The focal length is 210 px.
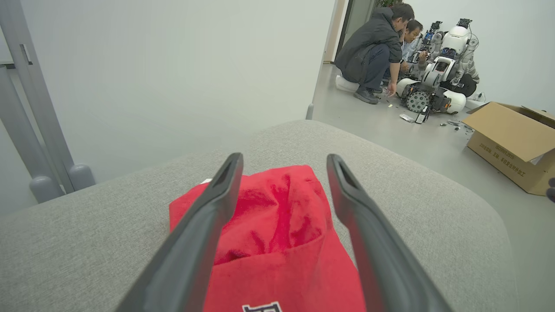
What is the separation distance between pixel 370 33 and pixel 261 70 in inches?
84.88

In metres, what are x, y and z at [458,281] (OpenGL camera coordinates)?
(0.214, -0.157, -0.238)

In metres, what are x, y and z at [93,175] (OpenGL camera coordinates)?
(-0.451, -0.066, -0.507)

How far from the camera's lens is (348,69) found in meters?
2.625

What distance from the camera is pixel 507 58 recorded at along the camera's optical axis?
2.476 meters

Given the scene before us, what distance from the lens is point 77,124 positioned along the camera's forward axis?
17.35 inches

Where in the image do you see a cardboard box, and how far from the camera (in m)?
(511, 142), 1.460 m

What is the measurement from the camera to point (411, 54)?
2.846 meters

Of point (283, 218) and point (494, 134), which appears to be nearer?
point (283, 218)

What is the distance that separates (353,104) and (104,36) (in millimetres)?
2843

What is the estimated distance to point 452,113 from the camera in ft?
9.526

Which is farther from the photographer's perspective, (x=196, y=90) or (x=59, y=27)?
(x=196, y=90)

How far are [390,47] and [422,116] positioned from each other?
0.954 metres

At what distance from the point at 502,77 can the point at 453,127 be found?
88.2 centimetres

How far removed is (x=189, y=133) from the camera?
0.656m

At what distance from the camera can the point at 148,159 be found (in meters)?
0.594

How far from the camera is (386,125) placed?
2332 mm

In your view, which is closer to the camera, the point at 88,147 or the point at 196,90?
the point at 88,147

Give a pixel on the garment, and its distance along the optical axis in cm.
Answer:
[281, 234], 15.5 cm
